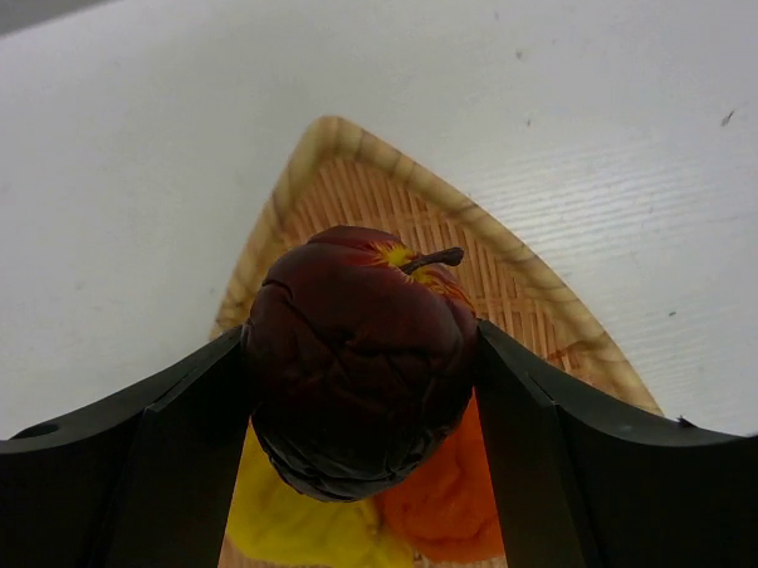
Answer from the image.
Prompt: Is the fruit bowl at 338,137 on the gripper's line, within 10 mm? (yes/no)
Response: no

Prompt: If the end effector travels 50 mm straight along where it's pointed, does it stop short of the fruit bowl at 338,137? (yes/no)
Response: yes

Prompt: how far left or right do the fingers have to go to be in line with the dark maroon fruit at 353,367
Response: 1 mm left

